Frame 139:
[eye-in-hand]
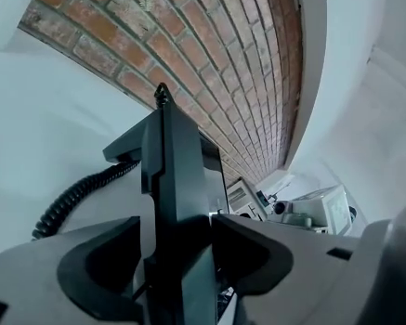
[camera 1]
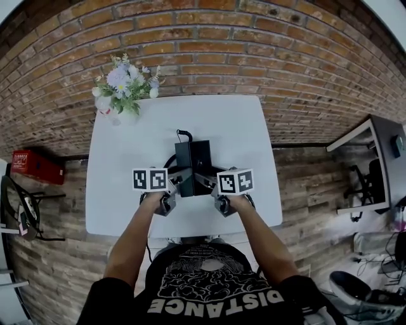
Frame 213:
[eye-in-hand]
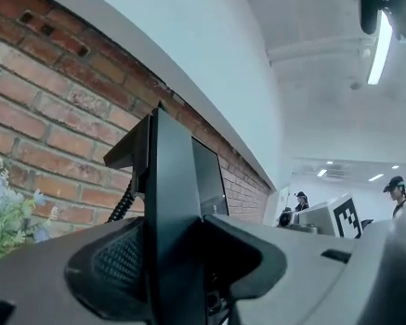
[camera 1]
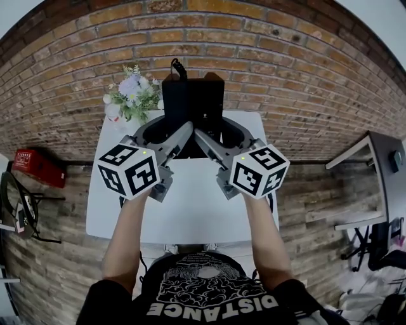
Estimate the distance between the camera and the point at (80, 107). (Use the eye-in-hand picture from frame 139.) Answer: 0.147 m
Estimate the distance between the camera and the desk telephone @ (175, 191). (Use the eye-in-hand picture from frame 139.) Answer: 0.082 m
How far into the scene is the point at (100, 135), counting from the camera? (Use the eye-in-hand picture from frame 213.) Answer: 0.307 m
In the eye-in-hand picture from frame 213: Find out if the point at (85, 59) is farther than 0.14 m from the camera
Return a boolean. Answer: True
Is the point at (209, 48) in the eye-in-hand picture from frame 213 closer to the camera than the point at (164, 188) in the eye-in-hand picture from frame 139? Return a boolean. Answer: False
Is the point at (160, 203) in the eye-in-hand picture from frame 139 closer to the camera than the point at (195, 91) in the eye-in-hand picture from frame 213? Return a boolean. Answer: True
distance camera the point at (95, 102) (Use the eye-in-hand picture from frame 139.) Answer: 0.185 m
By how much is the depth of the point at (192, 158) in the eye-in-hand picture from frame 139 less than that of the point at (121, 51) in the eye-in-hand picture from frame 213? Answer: 0.209 m
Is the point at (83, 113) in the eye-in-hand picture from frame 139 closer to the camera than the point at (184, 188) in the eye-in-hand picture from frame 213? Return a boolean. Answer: False
